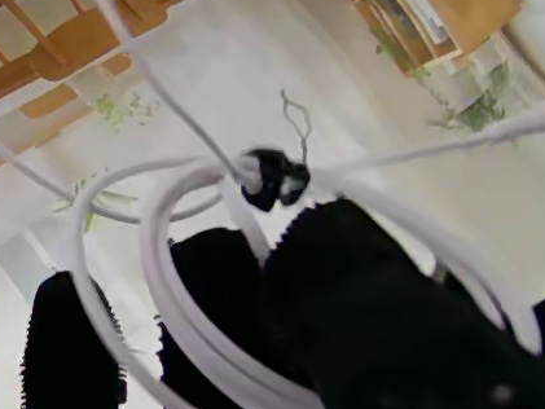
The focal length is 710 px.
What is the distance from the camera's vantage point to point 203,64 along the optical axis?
0.817m

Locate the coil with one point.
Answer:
[210,378]

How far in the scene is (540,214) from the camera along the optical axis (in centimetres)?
98.2

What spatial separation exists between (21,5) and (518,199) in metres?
0.645

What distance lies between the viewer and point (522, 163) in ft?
3.294

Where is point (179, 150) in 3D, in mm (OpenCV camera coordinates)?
(-101, -58, 759)

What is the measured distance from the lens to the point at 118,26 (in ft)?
2.595

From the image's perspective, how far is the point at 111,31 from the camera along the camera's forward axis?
2.578 feet

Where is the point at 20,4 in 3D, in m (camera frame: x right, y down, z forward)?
(-0.279, -0.225, 0.752)

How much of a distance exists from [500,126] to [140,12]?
49.0cm

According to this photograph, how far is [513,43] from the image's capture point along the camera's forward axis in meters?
1.078

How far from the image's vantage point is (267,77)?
849mm

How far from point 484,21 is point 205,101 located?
0.446 m

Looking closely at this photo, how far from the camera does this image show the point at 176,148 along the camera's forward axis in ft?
2.489
